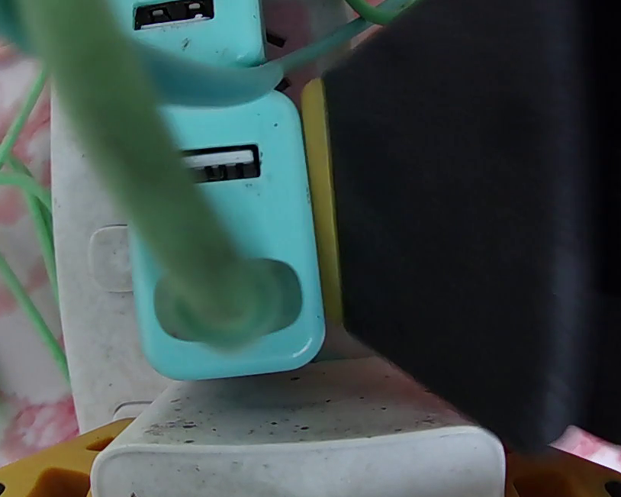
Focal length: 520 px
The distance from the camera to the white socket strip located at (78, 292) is 11.0 centimeters.
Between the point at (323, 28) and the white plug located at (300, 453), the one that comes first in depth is the white plug located at (300, 453).
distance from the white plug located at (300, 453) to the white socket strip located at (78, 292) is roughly 7.7 centimeters
